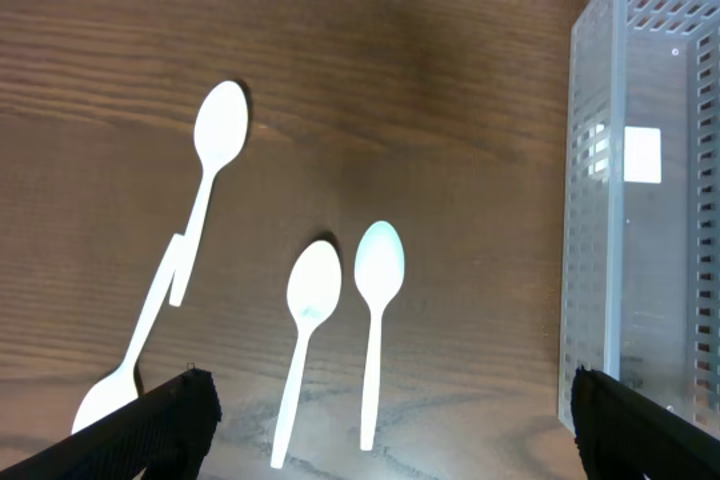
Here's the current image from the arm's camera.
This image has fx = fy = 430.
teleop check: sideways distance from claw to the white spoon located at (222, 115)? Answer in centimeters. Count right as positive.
-12.4
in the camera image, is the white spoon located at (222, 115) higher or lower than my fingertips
higher
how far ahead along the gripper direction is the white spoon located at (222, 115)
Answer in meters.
0.258
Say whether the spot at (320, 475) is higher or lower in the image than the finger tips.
lower
